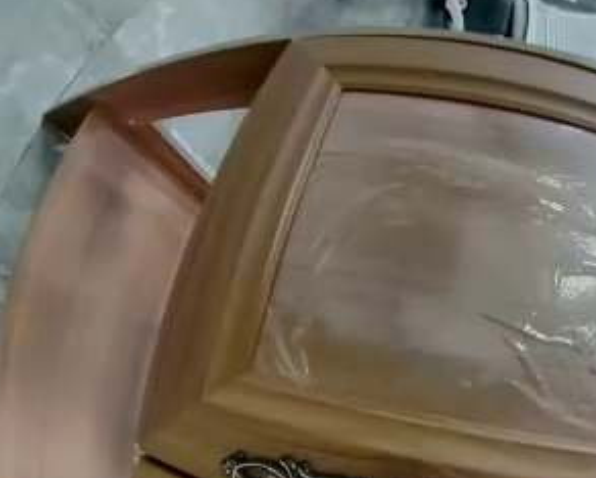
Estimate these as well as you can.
| 3D dist the point at <333, 237> to the point at <390, 166> | 0.049 meters |
| the point at <560, 174> camera range | 0.130 meters |
| camera-nearest of the point at <378, 276> and the point at <390, 166> | The point at <378, 276> |
| farthest of the point at <305, 237> and the point at <541, 307> | The point at <305, 237> |
